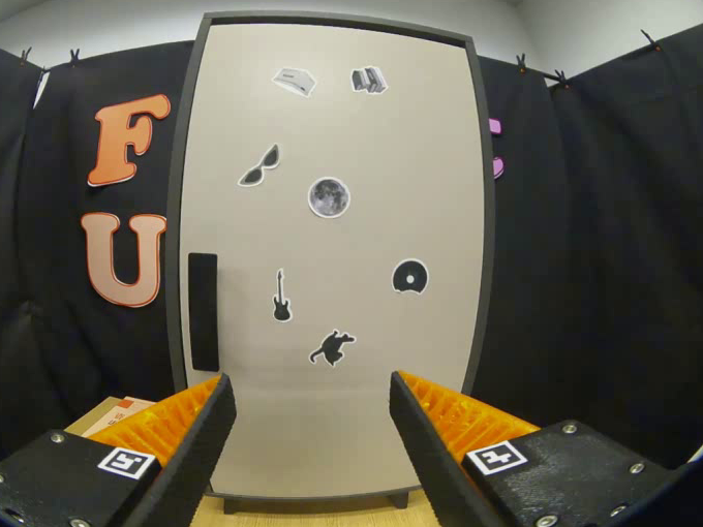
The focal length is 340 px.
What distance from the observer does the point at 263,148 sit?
394mm

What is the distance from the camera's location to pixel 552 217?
912mm

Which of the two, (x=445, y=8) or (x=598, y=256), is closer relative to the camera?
(x=598, y=256)

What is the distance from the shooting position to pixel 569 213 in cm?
87.8

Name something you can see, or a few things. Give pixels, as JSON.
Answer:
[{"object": "closed shoe cabinet door", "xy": [331, 267]}]

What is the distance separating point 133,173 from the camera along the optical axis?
2.778 ft

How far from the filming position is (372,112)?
407 millimetres

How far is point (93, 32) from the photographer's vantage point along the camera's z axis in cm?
78.4

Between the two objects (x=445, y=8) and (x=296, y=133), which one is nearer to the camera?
(x=296, y=133)

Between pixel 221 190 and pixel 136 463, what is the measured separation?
38.4 centimetres

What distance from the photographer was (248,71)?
0.375 meters

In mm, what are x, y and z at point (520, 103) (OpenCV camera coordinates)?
(634, -634, 986)

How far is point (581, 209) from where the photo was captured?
0.827 meters

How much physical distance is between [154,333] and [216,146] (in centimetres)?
79.0

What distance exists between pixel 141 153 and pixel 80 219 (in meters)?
0.334

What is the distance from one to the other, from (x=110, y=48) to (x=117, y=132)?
551 millimetres

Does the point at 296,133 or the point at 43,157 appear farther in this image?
the point at 43,157

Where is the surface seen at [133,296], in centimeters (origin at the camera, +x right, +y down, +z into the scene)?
(-65.3, 12.7, 87.4)
